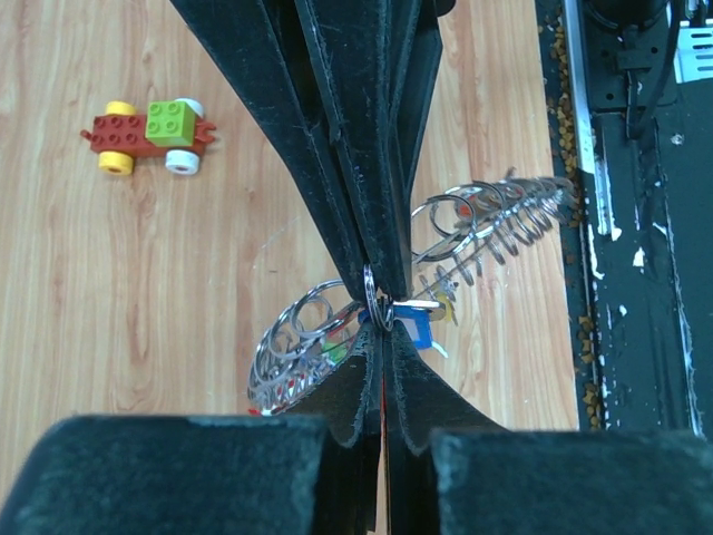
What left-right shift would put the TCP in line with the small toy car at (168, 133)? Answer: Left by 18 centimeters
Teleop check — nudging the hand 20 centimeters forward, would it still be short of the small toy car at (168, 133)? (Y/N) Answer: Y
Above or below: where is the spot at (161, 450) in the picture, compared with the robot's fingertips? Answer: Below
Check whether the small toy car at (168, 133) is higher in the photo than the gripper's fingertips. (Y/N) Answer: Y
